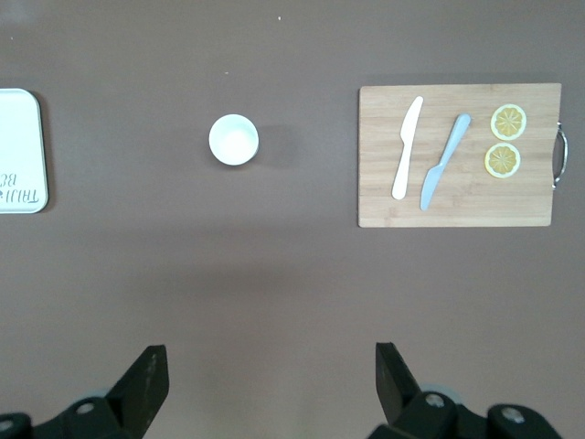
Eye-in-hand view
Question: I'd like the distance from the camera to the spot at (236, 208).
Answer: It's about 63.8 cm away.

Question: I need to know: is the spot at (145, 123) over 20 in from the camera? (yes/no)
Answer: yes

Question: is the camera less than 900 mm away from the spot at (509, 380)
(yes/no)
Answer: yes

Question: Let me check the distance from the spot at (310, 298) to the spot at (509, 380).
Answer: It comes to 40.4 cm.

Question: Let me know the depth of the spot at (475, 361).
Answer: It's roughly 65.3 cm from the lens.

